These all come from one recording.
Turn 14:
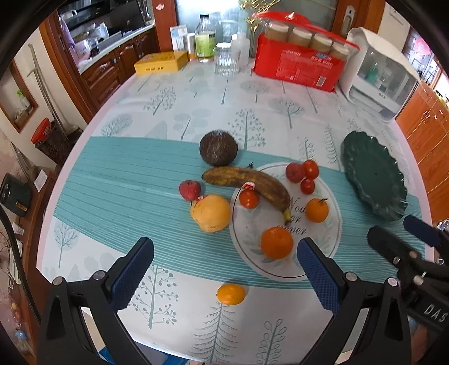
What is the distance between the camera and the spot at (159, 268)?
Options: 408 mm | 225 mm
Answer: 225 mm
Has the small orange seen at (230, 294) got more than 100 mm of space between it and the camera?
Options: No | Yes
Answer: Yes
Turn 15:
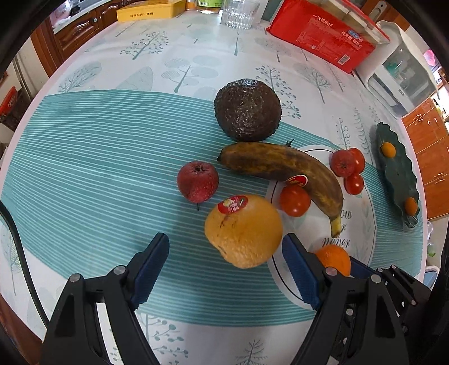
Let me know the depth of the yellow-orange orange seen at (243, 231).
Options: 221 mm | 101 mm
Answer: 101 mm
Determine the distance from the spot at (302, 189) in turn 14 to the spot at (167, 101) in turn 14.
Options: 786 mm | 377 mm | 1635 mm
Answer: 377 mm
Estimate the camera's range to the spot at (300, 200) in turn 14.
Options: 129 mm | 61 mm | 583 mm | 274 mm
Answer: 274 mm
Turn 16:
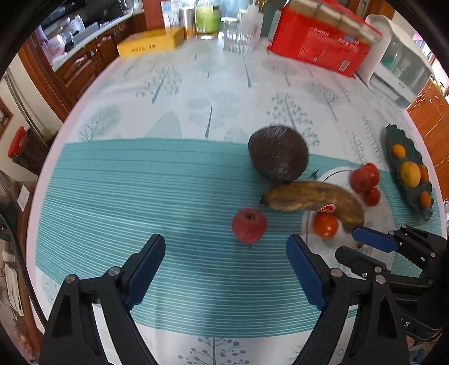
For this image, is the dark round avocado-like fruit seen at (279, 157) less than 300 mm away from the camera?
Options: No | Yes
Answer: Yes
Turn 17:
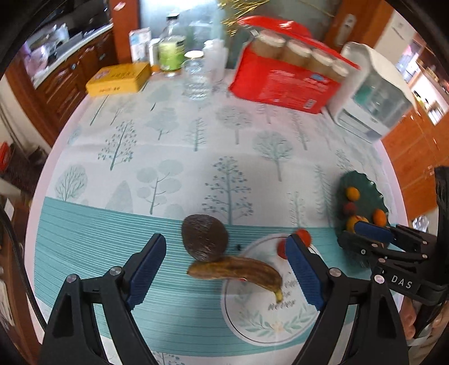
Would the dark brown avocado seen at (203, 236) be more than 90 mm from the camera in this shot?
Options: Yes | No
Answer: Yes
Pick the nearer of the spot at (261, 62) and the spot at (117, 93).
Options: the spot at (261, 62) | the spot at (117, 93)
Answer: the spot at (261, 62)
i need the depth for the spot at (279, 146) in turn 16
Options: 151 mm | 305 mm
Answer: 151 mm
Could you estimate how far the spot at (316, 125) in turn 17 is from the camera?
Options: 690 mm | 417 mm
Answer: 417 mm
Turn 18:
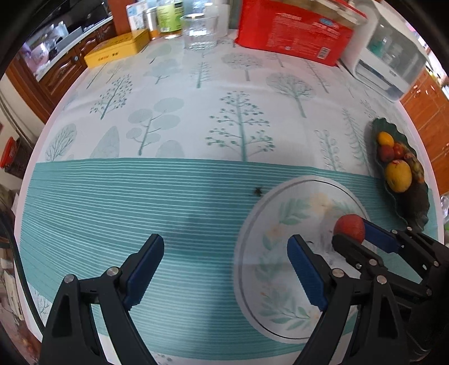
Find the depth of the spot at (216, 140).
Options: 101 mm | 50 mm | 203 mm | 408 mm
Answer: 203 mm
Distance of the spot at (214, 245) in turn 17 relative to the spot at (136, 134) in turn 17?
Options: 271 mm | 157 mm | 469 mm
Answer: 271 mm
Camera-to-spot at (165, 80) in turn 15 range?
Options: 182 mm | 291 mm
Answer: 182 mm
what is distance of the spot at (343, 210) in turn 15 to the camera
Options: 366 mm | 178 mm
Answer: 178 mm
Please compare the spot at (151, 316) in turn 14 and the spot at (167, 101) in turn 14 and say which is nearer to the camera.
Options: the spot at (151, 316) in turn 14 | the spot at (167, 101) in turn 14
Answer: the spot at (151, 316) in turn 14
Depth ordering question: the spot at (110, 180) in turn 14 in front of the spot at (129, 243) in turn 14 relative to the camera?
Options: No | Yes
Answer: No
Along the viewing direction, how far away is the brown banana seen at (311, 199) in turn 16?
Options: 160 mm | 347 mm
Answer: 160 mm
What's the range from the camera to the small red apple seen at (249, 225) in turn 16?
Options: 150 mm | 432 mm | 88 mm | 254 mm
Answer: 150 mm
